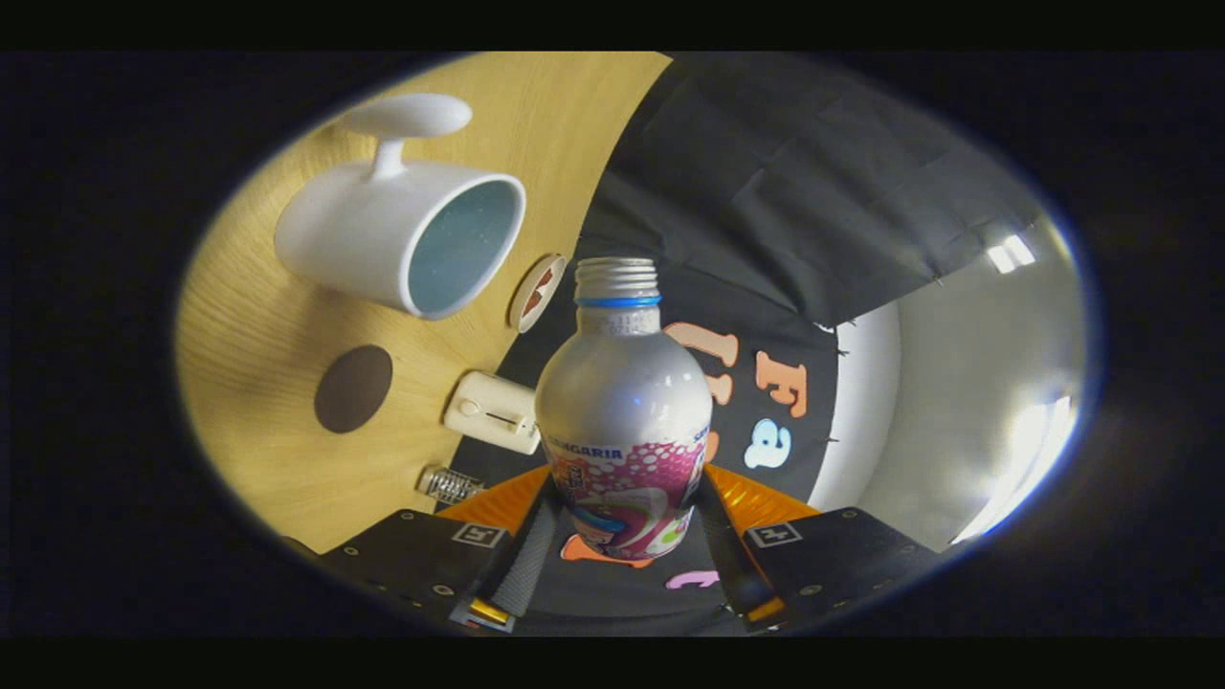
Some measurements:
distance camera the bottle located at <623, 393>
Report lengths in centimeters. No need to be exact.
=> approx. 9 centimeters
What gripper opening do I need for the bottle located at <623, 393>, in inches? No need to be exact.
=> approx. 2 inches
